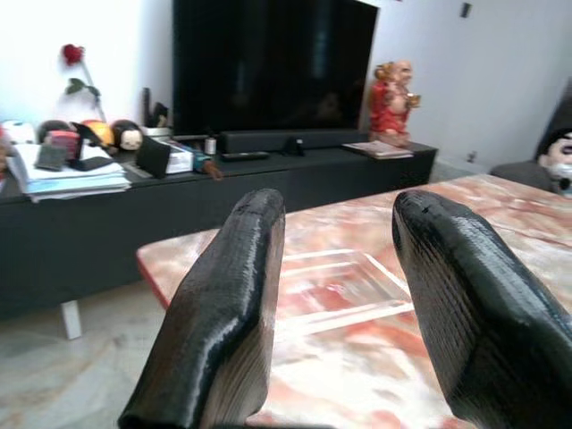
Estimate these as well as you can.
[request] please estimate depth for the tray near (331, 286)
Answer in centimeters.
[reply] About 36.4cm.
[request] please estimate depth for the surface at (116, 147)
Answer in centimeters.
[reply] About 118.4cm.
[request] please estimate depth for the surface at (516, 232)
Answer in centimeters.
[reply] About 55.2cm.
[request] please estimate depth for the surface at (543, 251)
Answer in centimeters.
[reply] About 50.1cm.
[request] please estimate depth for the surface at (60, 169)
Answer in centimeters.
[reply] About 87.8cm.
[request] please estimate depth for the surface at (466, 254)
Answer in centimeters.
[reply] About 6.5cm.
